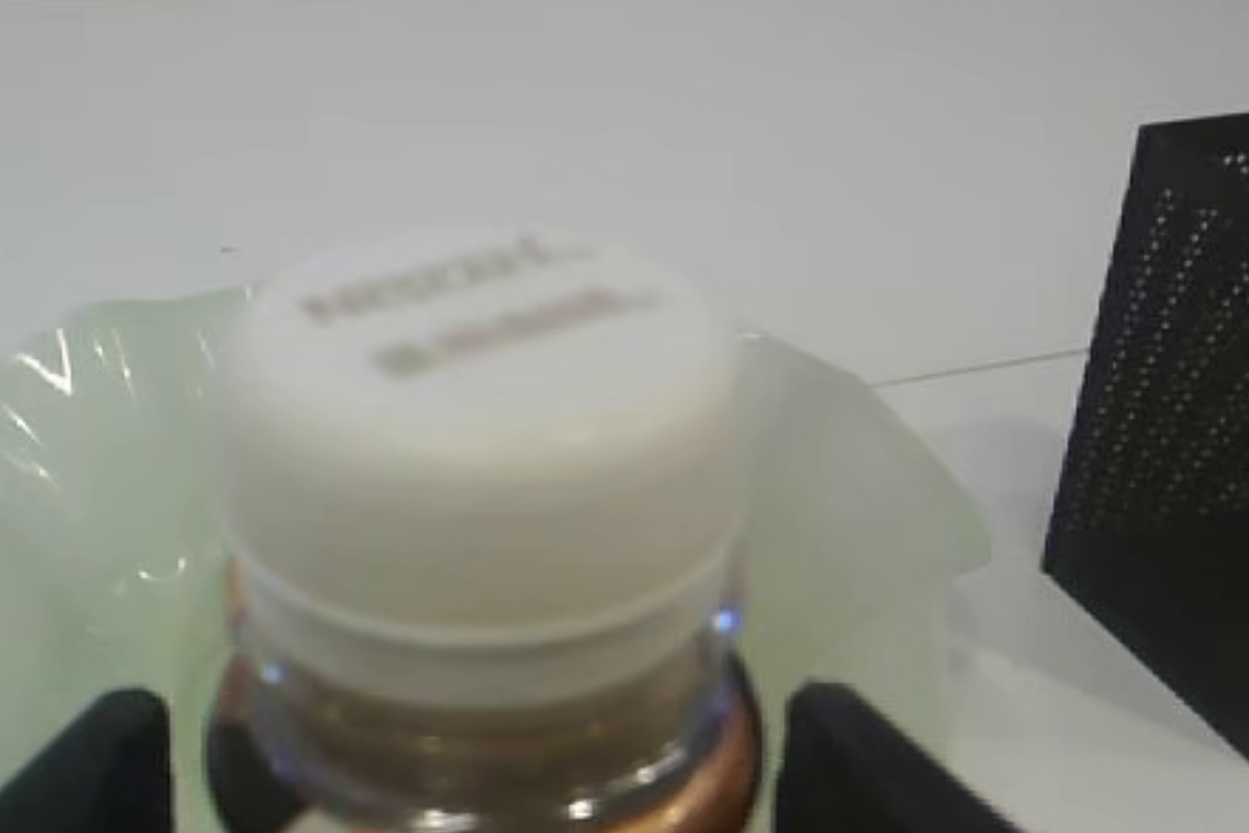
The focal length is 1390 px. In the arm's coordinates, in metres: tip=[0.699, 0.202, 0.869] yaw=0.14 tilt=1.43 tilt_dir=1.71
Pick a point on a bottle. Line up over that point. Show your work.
Bottle: at (482, 726)
Where the gripper would land: (475, 785)
Error right in the picture ≈ -0.001 m
Error up in the picture ≈ -0.030 m, after correcting for the viewing angle (in raw pixels, the point is above the landing spot)
Picture right, in the arm's axes = (cos(yaw), sin(yaw)) = (cos(0.14), sin(0.14)) = (0.990, 0.140)
Picture up, in the arm's axes = (-sin(yaw), cos(yaw)) = (-0.140, 0.990)
Move = error right × picture right + error up × picture up = -0.001 × (0.990, 0.140) + (-0.030) × (-0.140, 0.990) = (0.003, -0.030) m
New position = tip + move = (0.699, 0.202) + (0.003, -0.030) = (0.702, 0.172) m
Length of the move = √(0.003² + (-0.030)²) = 0.030 m
Lined up before the move (within 0.02 m)? 0.030 ≥ 0.02, so no
